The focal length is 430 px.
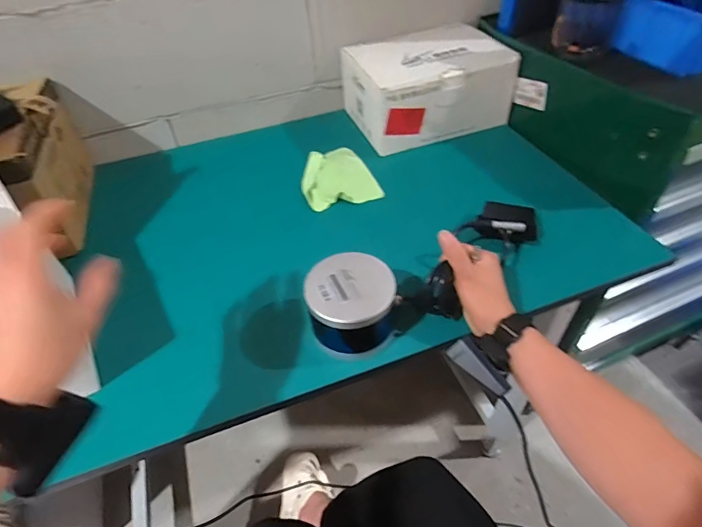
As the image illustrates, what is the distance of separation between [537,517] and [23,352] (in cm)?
113.6

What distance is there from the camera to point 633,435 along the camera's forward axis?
0.345 meters

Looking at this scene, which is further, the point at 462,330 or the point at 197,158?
the point at 197,158

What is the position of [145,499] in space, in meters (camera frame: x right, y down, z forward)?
(-0.464, 0.532, 0.973)

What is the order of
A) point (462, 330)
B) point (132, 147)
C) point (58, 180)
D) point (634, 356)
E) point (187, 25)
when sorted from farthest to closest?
point (634, 356)
point (132, 147)
point (187, 25)
point (58, 180)
point (462, 330)

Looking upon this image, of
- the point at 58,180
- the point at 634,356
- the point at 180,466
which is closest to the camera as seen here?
the point at 58,180

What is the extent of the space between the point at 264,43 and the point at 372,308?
0.591 meters

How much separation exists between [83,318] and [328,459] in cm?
96.7

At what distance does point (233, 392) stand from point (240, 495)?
766 millimetres

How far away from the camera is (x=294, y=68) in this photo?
0.837 metres

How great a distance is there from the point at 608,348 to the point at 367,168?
3.260 feet

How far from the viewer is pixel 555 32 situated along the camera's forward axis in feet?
2.302

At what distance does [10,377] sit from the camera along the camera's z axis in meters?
0.270

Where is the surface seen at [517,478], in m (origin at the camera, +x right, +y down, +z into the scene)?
(0.418, 0.538, 1.079)

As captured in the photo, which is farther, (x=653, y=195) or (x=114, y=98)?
(x=114, y=98)

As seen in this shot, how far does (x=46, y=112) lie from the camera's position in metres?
0.617

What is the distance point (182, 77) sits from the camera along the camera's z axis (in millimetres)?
788

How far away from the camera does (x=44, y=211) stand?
312 mm

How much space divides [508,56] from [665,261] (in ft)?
1.371

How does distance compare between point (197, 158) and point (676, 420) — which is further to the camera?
point (676, 420)

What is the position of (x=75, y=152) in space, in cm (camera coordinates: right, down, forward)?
(-46.6, -18.8, 73.0)

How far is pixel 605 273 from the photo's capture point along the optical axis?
0.661m

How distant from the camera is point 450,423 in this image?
1.186 metres
